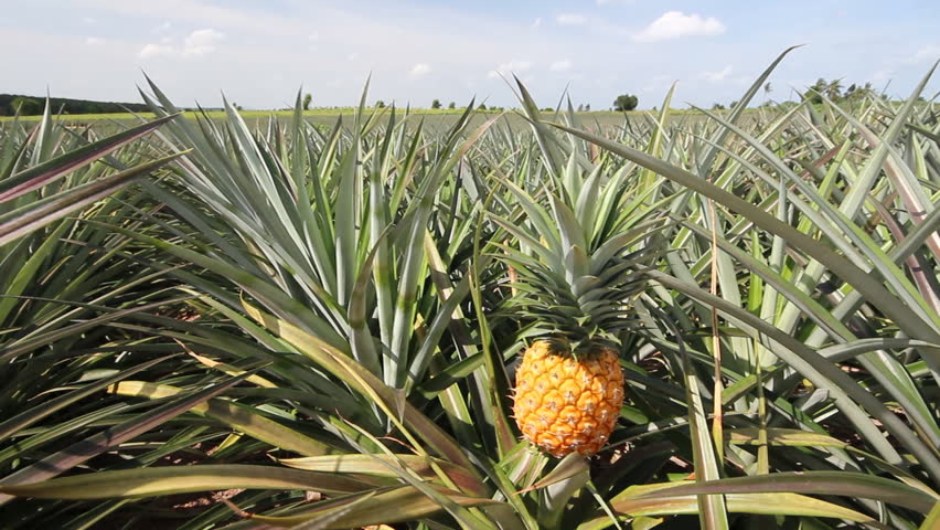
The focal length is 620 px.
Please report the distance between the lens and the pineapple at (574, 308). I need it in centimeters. 69.8 cm
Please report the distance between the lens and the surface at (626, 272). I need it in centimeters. 74.1 cm
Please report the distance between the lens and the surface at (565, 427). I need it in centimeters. 68.3 cm
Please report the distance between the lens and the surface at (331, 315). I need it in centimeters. 93.3 cm
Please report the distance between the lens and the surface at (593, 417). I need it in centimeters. 68.5 cm
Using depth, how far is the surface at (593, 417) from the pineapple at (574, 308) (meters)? 0.122 m
